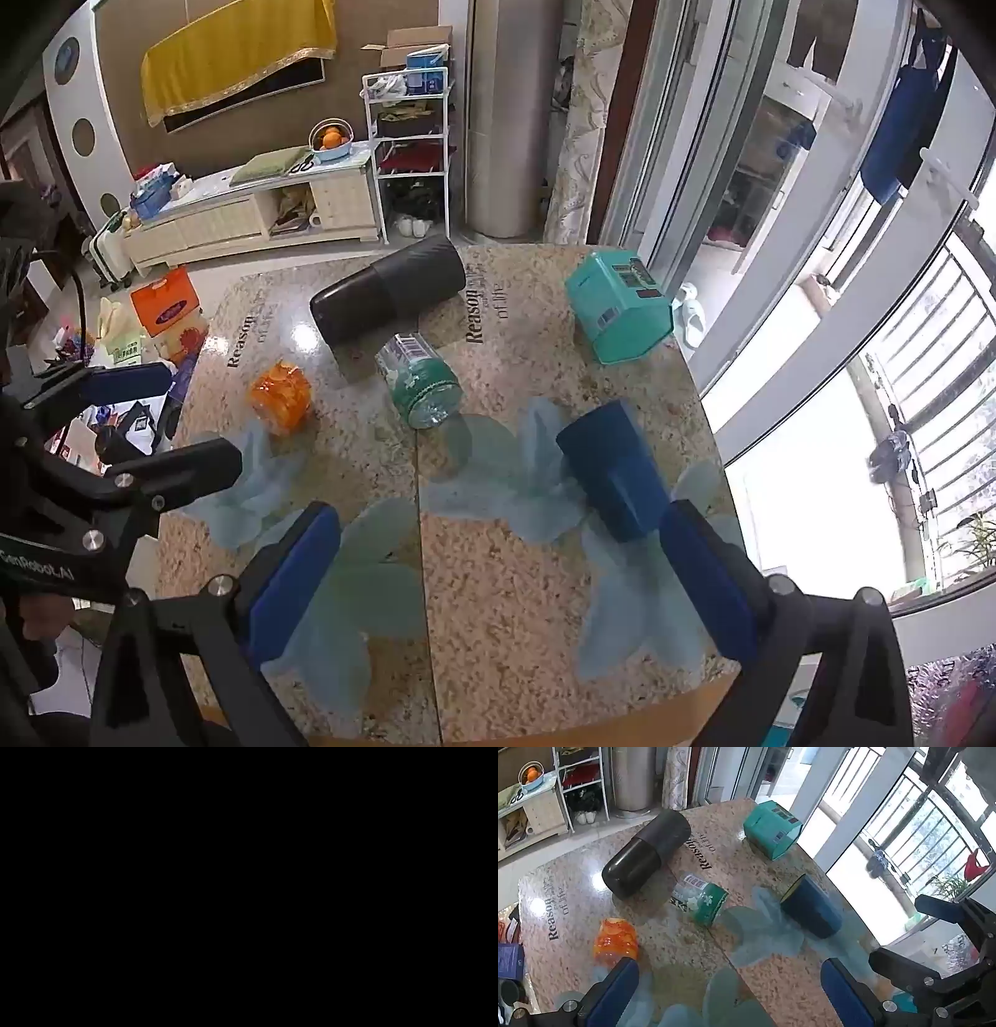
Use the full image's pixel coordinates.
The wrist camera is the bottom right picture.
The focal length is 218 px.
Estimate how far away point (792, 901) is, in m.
0.37
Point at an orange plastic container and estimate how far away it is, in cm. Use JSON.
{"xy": [614, 942], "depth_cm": 24.6}
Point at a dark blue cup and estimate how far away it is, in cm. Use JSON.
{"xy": [812, 907], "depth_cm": 36.6}
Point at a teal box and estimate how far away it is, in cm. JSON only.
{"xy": [771, 831], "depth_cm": 41.5}
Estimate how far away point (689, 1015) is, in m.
0.28
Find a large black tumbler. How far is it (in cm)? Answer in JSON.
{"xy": [647, 858], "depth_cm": 32.8}
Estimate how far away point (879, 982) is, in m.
0.38
